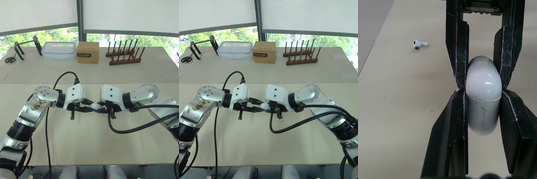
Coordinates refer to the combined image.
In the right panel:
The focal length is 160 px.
Okay, and how long is the white earbud case located at 481,115? (Unit: centimeters)
4.7
I need the width of the white earbud case located at 481,115. (Unit: centimeters)
1.8
What is the Euclidean distance between the small white earbud located at 420,43 and the white earbud case located at 481,115? (Unit: centimeters)
23.8
what is distance of the small white earbud located at 420,43 to the camera
(Unit: centimeters)
28.0
